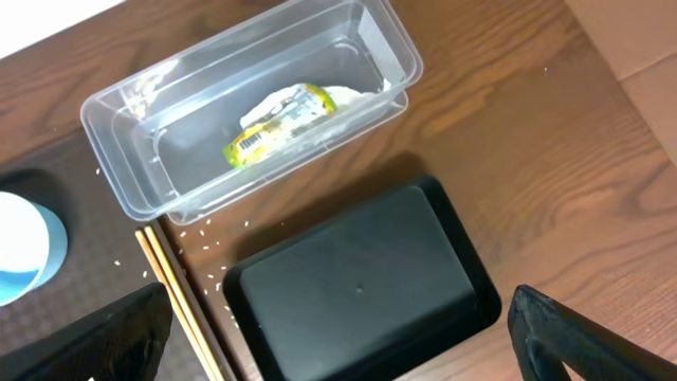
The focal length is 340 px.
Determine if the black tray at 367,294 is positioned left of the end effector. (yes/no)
no
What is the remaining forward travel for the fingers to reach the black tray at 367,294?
roughly 247 mm
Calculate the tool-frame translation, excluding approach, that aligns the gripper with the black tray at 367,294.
right by 37 mm, down by 212 mm
